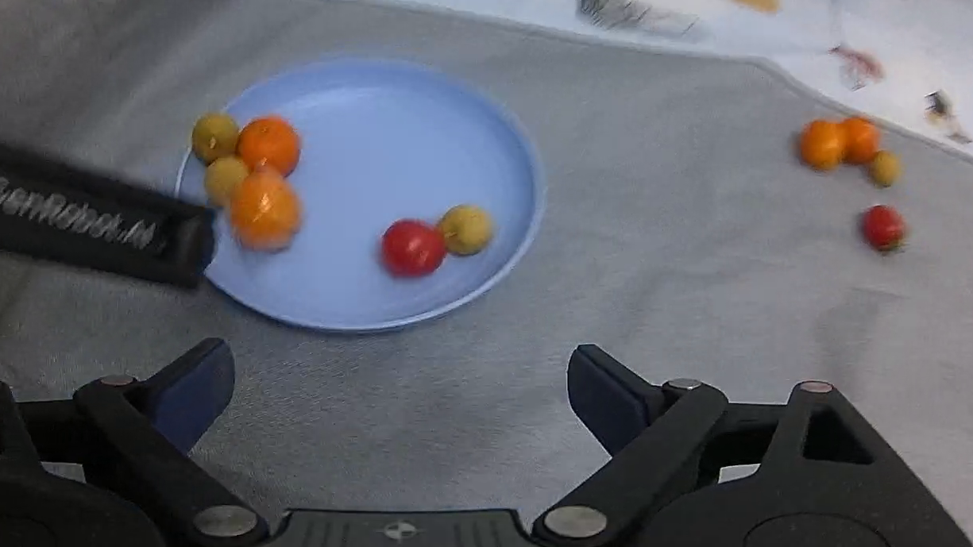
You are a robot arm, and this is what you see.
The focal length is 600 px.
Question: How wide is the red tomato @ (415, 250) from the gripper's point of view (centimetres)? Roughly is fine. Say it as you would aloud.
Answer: three centimetres

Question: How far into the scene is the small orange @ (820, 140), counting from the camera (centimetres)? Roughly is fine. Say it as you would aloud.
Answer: thirty-five centimetres

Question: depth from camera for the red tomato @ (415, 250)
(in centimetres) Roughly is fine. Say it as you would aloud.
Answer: twenty-eight centimetres

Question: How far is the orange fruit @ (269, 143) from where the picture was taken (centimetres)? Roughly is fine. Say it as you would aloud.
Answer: thirty-three centimetres

